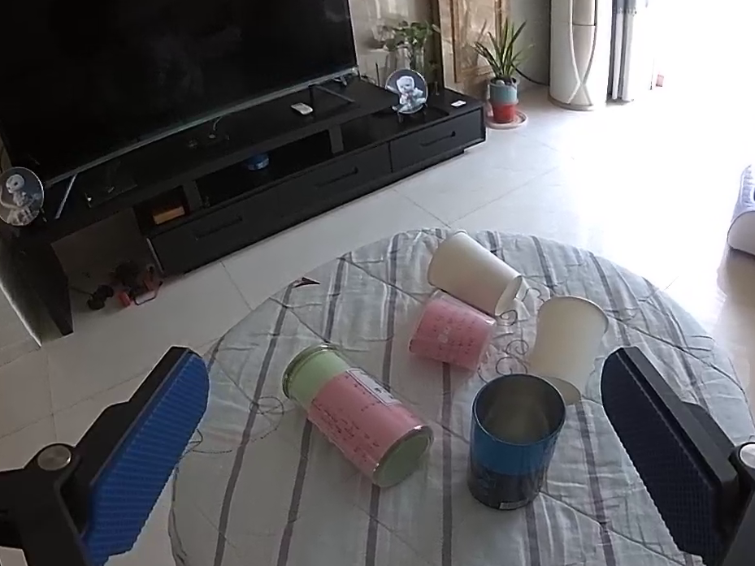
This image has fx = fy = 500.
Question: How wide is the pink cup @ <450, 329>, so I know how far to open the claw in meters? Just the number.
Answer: 0.071

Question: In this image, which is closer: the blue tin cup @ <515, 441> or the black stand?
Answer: blue tin cup

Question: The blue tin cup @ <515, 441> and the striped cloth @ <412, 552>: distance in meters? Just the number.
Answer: 0.128

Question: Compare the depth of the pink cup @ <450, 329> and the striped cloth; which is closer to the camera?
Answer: striped cloth

